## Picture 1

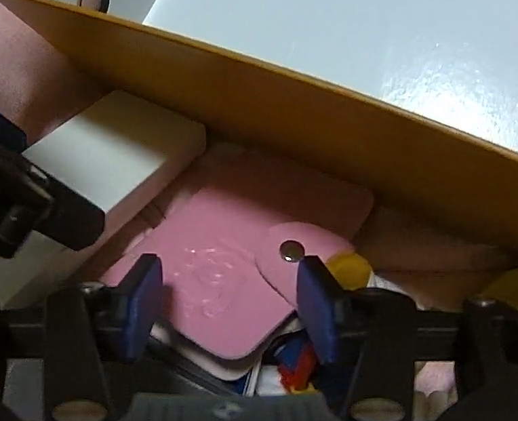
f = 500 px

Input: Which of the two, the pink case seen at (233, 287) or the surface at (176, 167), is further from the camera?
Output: the surface at (176, 167)
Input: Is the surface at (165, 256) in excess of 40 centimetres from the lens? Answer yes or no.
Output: no
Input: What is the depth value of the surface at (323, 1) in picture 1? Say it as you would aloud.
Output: twenty-six centimetres
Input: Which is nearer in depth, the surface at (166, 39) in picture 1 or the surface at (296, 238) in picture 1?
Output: the surface at (166, 39) in picture 1
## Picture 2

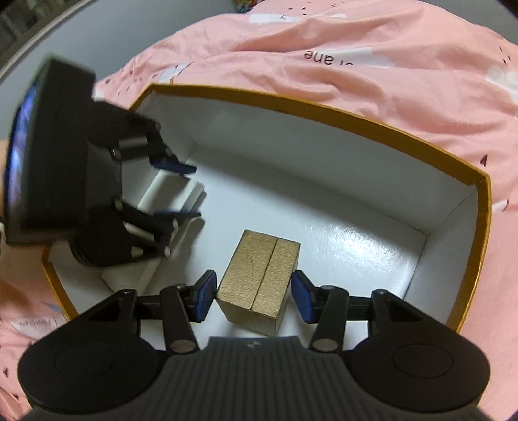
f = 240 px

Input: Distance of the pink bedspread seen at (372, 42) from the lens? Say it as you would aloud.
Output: twenty-nine centimetres
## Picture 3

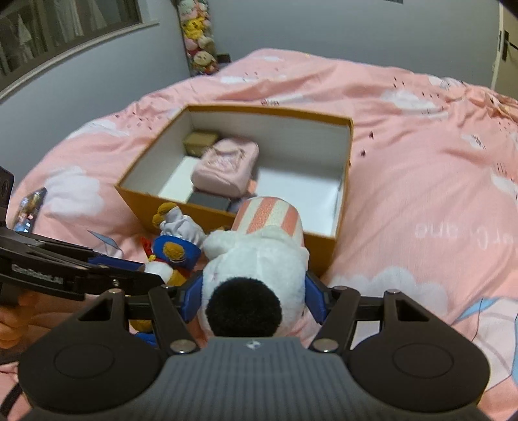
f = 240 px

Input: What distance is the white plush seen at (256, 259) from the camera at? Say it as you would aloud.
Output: twelve centimetres
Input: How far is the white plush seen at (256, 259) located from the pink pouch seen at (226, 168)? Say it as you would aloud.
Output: twenty-seven centimetres
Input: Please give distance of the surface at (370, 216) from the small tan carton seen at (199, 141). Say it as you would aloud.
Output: thirty-two centimetres
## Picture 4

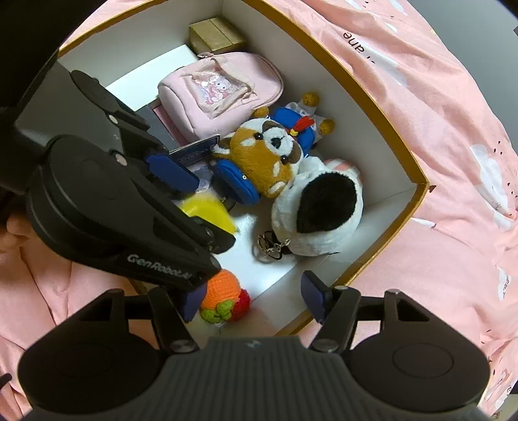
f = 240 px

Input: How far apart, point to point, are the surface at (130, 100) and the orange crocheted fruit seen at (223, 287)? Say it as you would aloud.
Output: twenty-two centimetres
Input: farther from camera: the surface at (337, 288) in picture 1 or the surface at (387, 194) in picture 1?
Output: the surface at (387, 194) in picture 1
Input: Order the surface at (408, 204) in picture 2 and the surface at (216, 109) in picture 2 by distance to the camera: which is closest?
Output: the surface at (408, 204) in picture 2
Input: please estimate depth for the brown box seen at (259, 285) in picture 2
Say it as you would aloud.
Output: fourteen centimetres
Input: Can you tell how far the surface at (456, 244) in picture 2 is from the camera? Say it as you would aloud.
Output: eleven centimetres
